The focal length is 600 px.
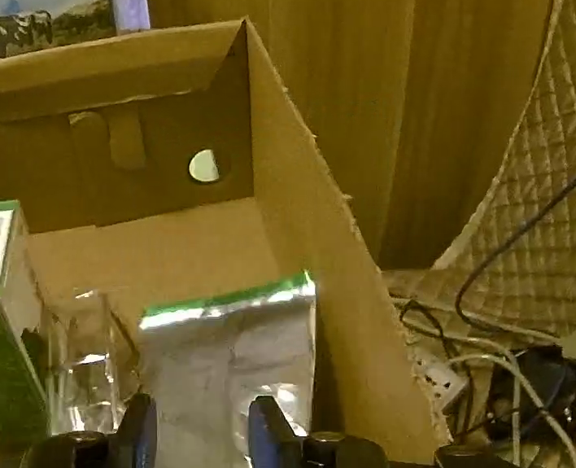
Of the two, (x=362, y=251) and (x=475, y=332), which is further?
(x=475, y=332)

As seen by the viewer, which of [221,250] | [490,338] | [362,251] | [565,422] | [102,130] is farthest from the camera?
[490,338]

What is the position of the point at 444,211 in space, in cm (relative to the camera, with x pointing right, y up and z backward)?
(24.2, 3.6, -92.0)

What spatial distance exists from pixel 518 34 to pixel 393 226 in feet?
1.13

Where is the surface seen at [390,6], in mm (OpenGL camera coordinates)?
(124, 262, -669)

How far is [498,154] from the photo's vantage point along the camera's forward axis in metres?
0.86

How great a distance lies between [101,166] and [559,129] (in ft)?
1.67

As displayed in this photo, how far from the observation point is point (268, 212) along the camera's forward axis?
14.54 inches

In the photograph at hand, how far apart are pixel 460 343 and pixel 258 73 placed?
511 millimetres

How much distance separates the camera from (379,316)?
7.18 inches

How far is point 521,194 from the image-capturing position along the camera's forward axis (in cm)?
71.0

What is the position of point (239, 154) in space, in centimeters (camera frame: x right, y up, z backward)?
(-3.0, 5.0, -38.2)

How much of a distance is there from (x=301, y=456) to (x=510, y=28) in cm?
75.1

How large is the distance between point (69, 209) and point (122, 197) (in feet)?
0.12

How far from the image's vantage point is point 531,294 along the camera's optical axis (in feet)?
2.28

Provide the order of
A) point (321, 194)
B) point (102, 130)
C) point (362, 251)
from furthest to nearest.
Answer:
point (102, 130), point (321, 194), point (362, 251)

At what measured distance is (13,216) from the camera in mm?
227

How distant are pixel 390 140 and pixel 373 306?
2.120 ft

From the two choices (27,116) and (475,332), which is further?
(475,332)

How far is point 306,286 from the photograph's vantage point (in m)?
0.26

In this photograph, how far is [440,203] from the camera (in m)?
0.91

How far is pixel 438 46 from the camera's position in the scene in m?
0.72

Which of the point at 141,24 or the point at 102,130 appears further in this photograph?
the point at 141,24
